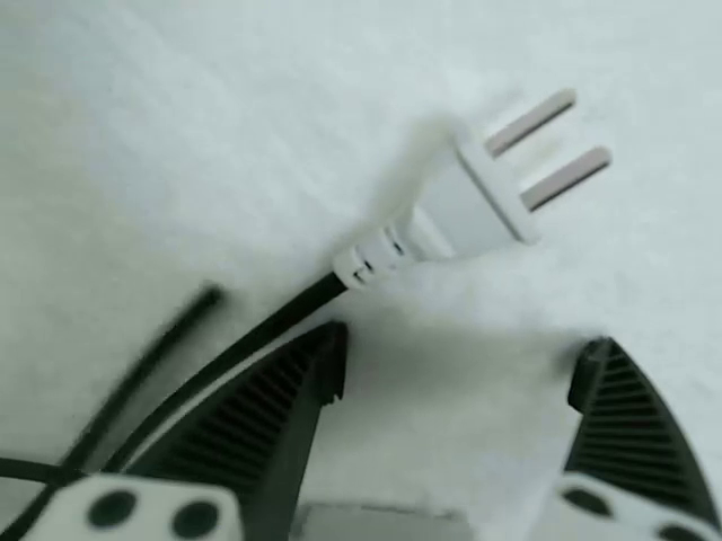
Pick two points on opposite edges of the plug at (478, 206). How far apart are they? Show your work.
Actual size ≈ 2.1 cm
Opposite edges: (432, 162), (515, 241)
Apparent size = √((515 - 432)² + (241 - 162)²) = 115 px
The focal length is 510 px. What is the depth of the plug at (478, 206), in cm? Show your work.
Distance = focal length × actual size / apparent size = 510 × 2.1 / 115 = 9.3 cm
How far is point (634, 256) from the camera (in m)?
0.10
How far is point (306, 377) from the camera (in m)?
0.10
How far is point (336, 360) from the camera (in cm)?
11.5
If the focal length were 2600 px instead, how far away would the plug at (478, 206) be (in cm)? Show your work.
Distance = focal length × actual size / apparent size = 2600 × 2.1 / 115 = 47.5 cm
